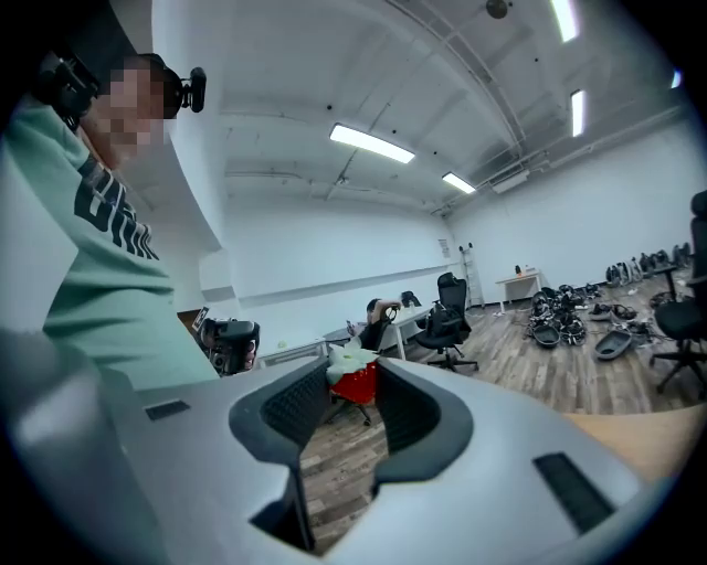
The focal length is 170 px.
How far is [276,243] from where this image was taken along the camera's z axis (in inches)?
93.13

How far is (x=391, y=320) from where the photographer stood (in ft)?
4.726

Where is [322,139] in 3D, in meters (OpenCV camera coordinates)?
(-0.456, -1.932, 1.887)

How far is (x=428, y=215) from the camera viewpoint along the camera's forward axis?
14.208 ft

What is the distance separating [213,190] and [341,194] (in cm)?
216.3

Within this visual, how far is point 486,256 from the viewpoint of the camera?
391.7 centimetres

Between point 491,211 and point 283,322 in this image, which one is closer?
point 283,322

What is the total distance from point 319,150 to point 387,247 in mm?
2140

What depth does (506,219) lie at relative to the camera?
129.55 inches

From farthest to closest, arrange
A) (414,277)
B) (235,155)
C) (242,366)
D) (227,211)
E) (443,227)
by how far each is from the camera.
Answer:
(443,227) → (414,277) → (227,211) → (235,155) → (242,366)

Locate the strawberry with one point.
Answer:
(355, 380)

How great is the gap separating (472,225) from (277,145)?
504.5cm

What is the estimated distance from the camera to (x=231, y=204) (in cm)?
211.3

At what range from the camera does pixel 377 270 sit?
10.240 ft

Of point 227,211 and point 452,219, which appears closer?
point 227,211

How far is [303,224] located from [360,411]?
2699mm

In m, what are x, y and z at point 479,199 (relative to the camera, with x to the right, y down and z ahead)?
(3.527, -2.266, 3.803)

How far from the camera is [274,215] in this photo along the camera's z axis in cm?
241.4
